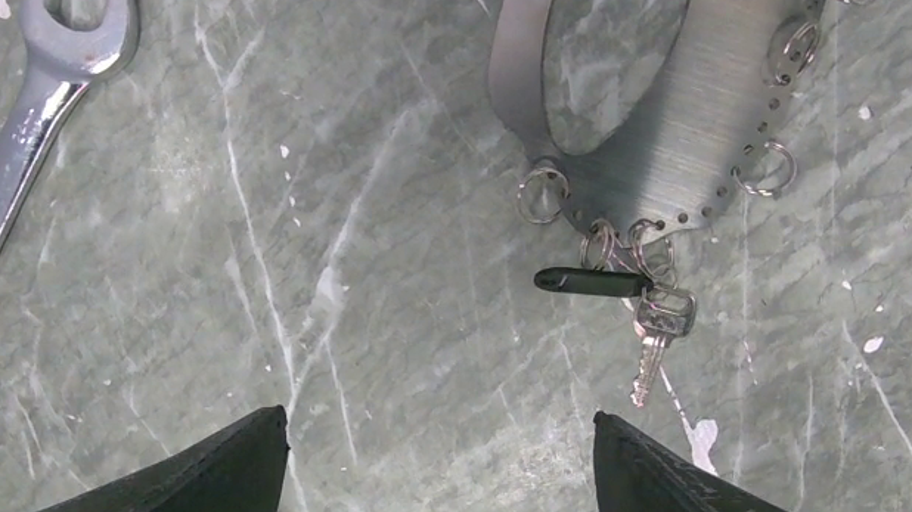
Quick check: fingertips to the black key, along the approach axis, how far in millimetres? Number only.
=> 108
What is the projected distance from the fingertips to the silver wrench along the approach direction in millimetres? Number only.
=> 177
To grab the silver wrench, do I steer left or right?
=> left
